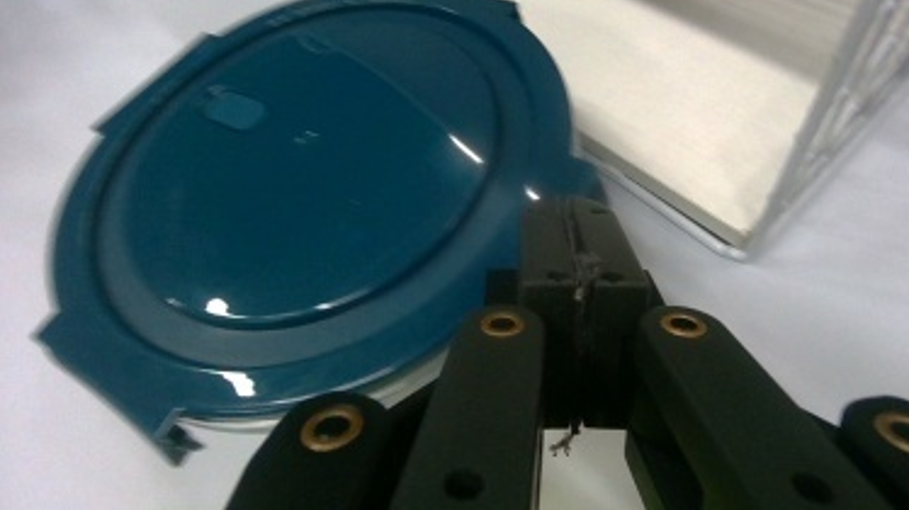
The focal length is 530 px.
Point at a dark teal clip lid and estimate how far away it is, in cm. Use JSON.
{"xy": [312, 176], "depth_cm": 13.3}
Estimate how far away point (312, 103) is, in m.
0.15
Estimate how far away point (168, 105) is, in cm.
16.7
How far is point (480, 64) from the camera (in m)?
0.15
